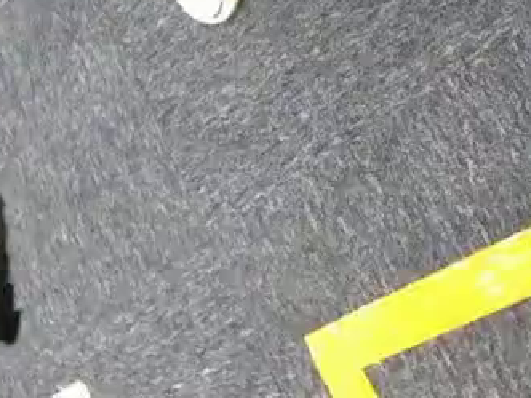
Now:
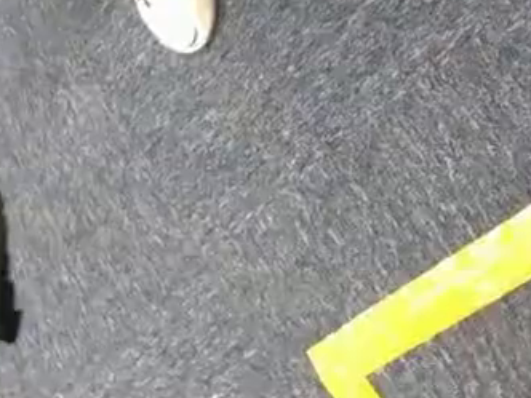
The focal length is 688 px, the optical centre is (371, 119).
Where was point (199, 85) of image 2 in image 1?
[218, 58]
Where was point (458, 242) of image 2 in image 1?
[471, 245]
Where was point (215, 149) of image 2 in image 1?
[229, 124]
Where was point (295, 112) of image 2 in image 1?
[315, 96]
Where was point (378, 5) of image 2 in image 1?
out of view
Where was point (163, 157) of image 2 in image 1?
[176, 126]
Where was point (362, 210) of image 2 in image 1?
[375, 202]
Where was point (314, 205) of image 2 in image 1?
[326, 192]
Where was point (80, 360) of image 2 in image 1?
[73, 319]
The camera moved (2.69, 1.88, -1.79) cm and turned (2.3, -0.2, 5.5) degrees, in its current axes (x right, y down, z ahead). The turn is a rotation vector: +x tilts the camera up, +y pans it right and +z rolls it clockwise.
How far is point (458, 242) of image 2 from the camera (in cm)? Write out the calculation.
In image 1: (471, 245)
Lens distortion: small
With the camera's turn undone = (471, 245) rotated by (-2.3, 0.2, -5.5) degrees = (487, 263)
Shift in x = 487 − 458 = 29 px
Pixels from centre = 487 − 371 = 116 px
Depth = (focal length × move right − pixels from centre × move ahead) / shift = (688 × 2.69 − 116 × (-1.79)) / 29 = (1850.72 − (-207.64)) / 29 = 2058.36 / 29 = 71.0 cm
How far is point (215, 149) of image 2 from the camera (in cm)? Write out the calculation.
In image 1: (229, 124)
Lens distortion: small
With the camera's turn undone = (229, 124) rotated by (-2.3, 0.2, -5.5) degrees = (234, 165)
Shift in x = 234 − 215 = 19 px
Pixels from centre = 234 − 371 = -137 px
Depth = (focal length × move right − pixels from centre × move ahead) / shift = (688 × 2.69 − (-137) × (-1.79)) / 19 = (1850.72 − 245.23) / 19 = 1605.49 / 19 = 84.5 cm
